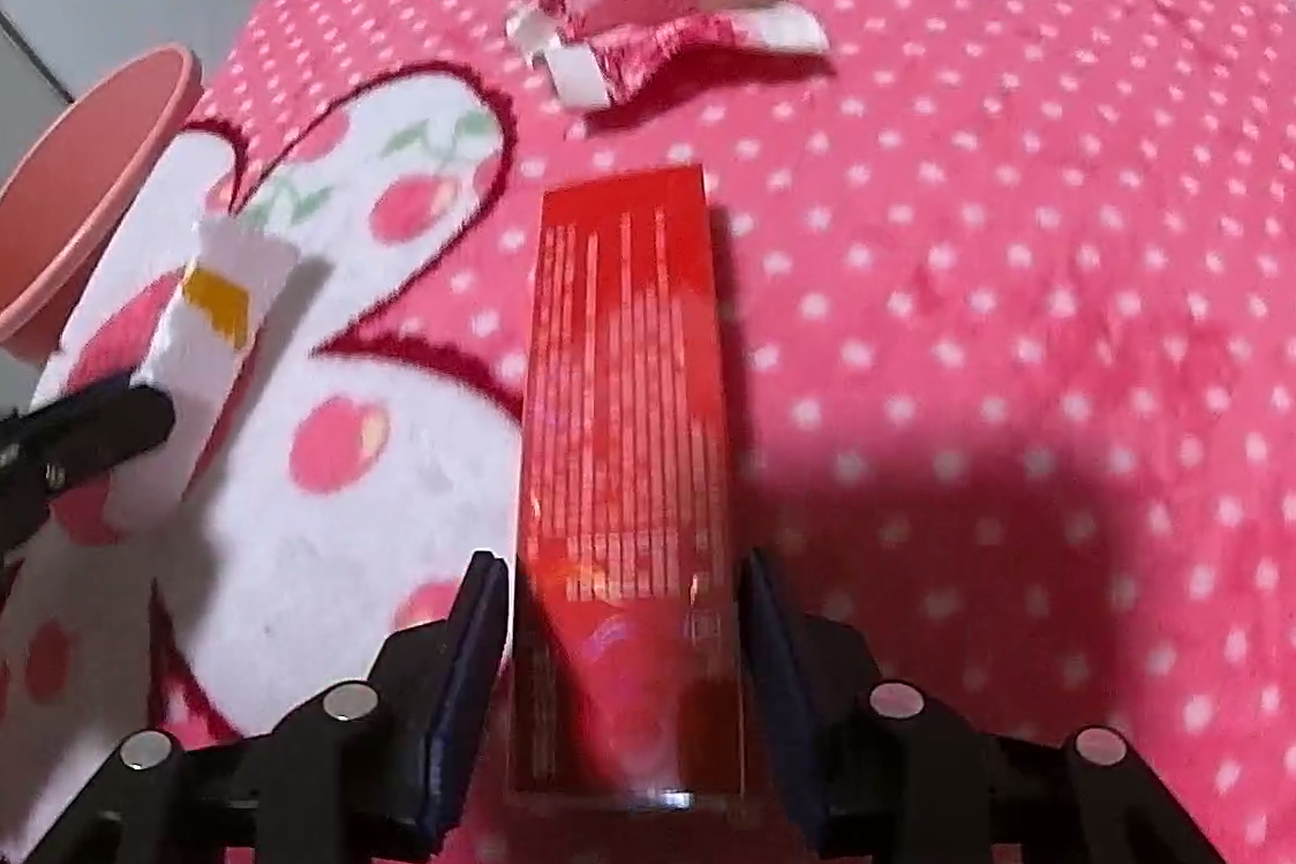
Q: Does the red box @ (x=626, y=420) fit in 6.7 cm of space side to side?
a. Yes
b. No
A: a
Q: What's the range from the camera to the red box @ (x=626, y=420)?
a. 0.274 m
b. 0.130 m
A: b
